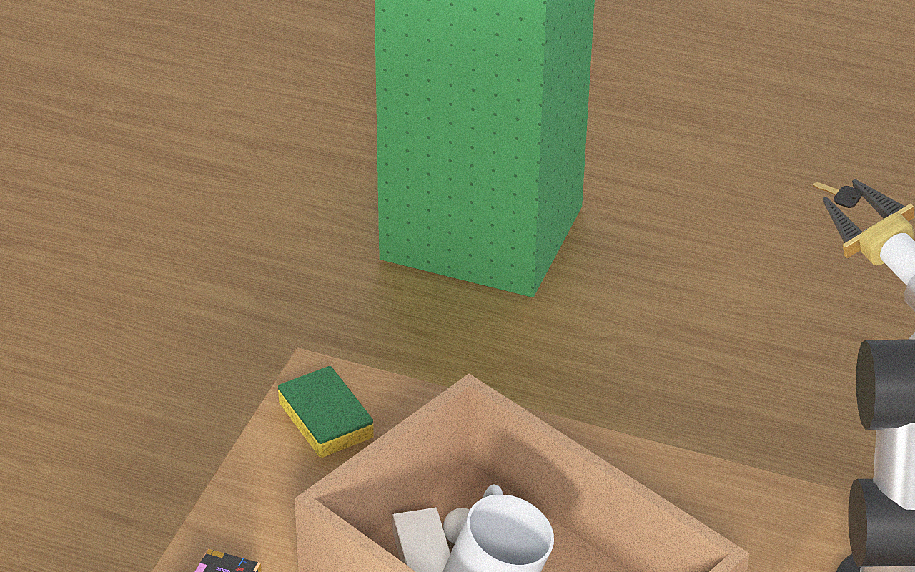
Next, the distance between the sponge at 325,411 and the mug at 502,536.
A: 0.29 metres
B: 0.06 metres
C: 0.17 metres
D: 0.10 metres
A
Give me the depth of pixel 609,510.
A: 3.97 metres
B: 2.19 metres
B
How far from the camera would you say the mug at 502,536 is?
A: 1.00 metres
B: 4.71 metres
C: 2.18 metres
C
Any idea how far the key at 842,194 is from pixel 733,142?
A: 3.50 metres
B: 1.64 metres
B
